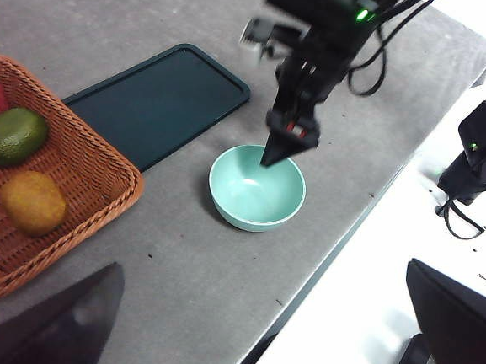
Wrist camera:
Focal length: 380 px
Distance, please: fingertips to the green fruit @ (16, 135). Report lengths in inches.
16.8
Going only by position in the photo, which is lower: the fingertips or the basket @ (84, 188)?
The fingertips
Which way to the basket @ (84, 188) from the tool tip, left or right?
left
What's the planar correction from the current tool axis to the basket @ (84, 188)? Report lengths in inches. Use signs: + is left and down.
(+8.7, +4.0)
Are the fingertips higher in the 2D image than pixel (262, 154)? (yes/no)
No
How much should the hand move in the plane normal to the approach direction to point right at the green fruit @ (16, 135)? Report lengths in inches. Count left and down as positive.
(+11.2, +1.4)
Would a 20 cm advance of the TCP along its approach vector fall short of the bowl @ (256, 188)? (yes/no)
Yes
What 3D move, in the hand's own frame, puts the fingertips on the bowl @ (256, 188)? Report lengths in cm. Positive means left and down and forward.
(+1.5, +12.1, +37.4)
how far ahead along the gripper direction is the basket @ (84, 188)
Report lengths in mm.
327
